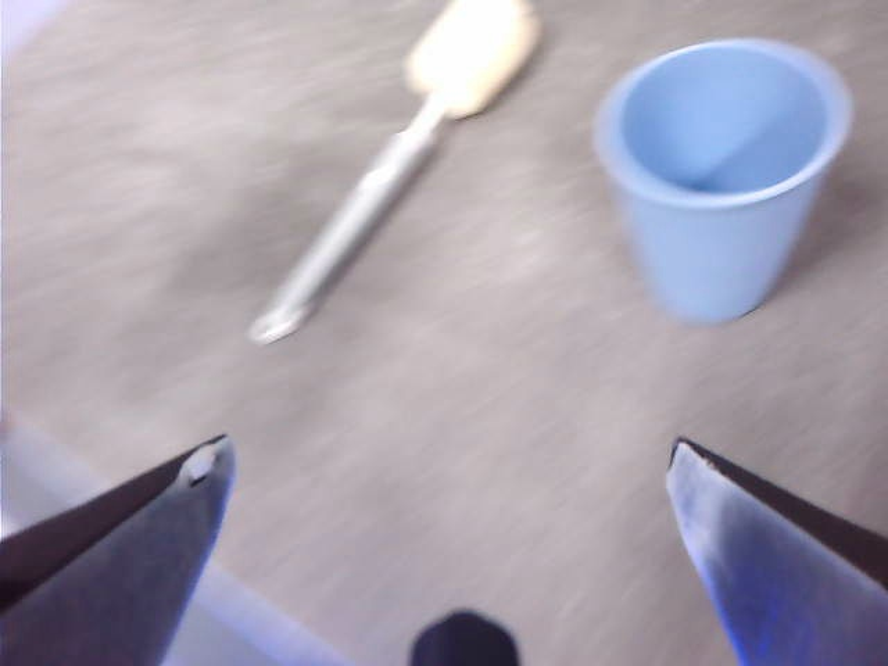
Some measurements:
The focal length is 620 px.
### Move the jaws to point at the cup: how far each way?
4.5 inches right, 2.1 inches up

### Move the jaws to point at the grey handle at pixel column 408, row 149: how far each way?
1.2 inches left, 1.4 inches up

### how far is the cup in front of gripper along the direction its pointing
6.5 inches

